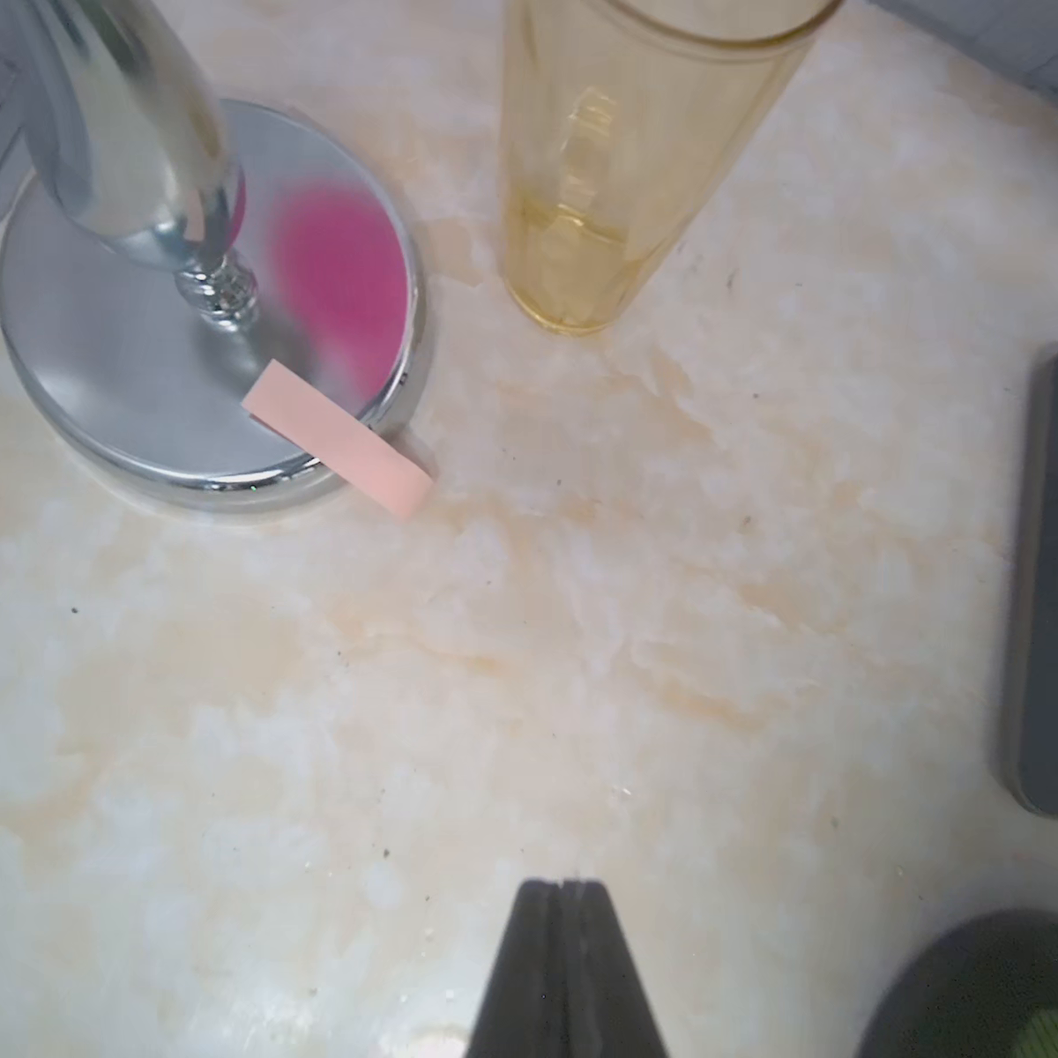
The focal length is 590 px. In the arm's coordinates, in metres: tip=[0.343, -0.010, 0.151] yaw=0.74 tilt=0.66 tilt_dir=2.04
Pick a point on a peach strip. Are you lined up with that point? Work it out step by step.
Peach strip: pixel (338, 438)
Spot straight below the gripper: (466, 751)
Gap right in the image ≈ -0.050 m
Gap up in the image ≈ 0.107 m
Image right, in the arm's axes = (cos(yaw), sin(yaw)) = (cos(0.74), sin(0.74)) = (0.738, 0.674)
Image up, in the arm's axes = (-sin(yaw), cos(yaw)) = (-0.674, 0.738)
Move = gap right × image right + gap up × image up = -0.050 × (0.738, 0.674) + 0.107 × (-0.674, 0.738) = (-0.109, 0.045) m
New position = tip + move = (0.343, -0.010) + (-0.109, 0.045) = (0.234, 0.035) m
Distance to move = √((-0.109)² + 0.045²) = 0.118 m
Lined up (within 0.02 m)? 0.118 ≥ 0.02, so no
